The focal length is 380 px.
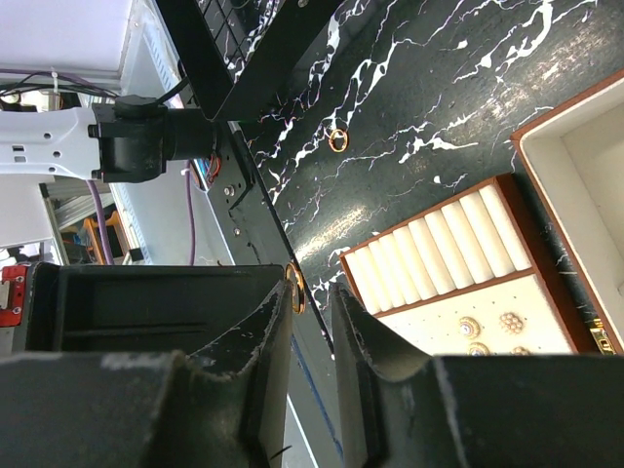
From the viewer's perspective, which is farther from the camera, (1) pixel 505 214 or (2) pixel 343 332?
(1) pixel 505 214

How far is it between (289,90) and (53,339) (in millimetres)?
320

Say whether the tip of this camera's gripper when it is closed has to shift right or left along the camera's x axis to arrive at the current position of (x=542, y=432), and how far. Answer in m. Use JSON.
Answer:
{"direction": "right", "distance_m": 0.019}

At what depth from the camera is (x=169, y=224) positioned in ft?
2.25

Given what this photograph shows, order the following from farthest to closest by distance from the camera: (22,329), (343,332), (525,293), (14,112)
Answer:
(14,112) → (525,293) → (22,329) → (343,332)

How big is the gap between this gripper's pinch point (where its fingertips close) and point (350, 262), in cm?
19.0

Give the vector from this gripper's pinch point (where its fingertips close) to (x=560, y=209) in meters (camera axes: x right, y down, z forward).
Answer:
(0.115, -0.033, 0.027)

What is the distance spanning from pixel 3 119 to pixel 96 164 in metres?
0.08

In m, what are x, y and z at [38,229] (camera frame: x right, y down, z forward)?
(-1.447, -0.044, 1.969)

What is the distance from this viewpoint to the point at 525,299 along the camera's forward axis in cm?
23.0

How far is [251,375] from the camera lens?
60 millimetres

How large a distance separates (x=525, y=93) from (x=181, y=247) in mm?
574

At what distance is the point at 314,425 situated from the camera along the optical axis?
465mm

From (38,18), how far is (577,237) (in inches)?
30.48

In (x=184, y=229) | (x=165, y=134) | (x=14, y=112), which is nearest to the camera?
(x=14, y=112)

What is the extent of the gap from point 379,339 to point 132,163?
399 millimetres

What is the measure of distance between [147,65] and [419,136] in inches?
20.92

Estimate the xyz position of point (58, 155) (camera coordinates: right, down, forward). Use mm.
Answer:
(-253, -81, 372)

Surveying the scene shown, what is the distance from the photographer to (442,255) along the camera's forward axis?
269mm

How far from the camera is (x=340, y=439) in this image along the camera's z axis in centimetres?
7.5

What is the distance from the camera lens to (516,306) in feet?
0.77

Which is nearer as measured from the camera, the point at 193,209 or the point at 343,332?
the point at 343,332

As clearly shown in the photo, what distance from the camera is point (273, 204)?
1.452 ft

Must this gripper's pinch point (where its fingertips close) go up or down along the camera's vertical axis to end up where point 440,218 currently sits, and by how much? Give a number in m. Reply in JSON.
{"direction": "up", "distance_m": 0.033}

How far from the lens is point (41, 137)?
1.164 ft

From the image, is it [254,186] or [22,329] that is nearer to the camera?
[22,329]

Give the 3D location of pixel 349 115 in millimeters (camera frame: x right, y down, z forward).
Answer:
(29, -107, 332)
